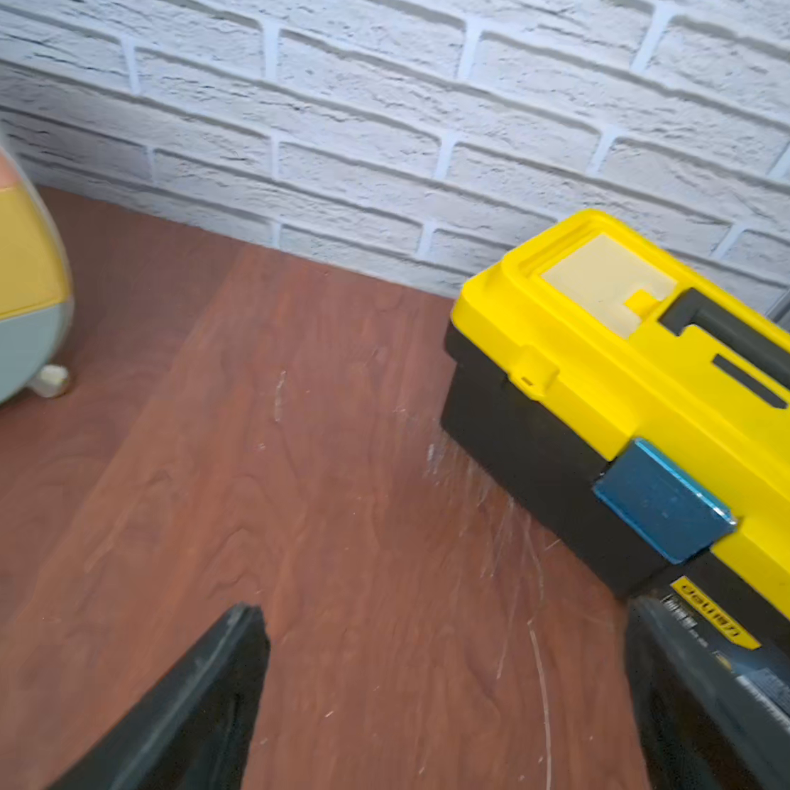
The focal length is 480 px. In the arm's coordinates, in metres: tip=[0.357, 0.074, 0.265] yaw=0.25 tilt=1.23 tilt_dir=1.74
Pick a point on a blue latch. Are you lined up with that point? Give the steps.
Blue latch: at (662, 509)
Spot straight below the gripper: (348, 769)
Error right in the image ~ 0.160 m
Error up in the image ~ 0.110 m
Image right, in the arm's axes = (cos(yaw), sin(yaw)) = (cos(0.25), sin(0.25)) = (0.969, 0.247)
Image up, in the arm's axes = (-sin(yaw), cos(yaw)) = (-0.247, 0.969)
Move = error right * image right + error up * image up = 0.160 * (0.969, 0.247) + 0.110 * (-0.247, 0.969) = (0.128, 0.146) m
New position = tip + move = (0.357, 0.074) + (0.128, 0.146) = (0.485, 0.220) m
Distance to move = sqrt(0.128**2 + 0.146**2) = 0.194 m
Lined up (within 0.02 m)? 0.194 >= 0.02, so no
